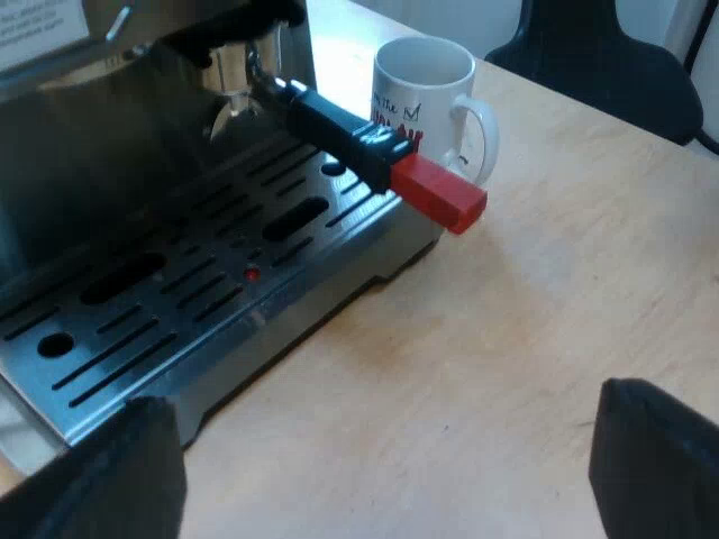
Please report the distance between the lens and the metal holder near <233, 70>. That's 36.7 centimetres.
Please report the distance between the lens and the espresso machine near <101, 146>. That's 40.6 centimetres.
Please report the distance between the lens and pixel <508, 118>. That's 66.2 centimetres.
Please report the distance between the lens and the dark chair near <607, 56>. That's 109.4 centimetres.
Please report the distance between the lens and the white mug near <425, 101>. That's 51.9 centimetres.
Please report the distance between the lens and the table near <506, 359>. That's 45.8 centimetres.
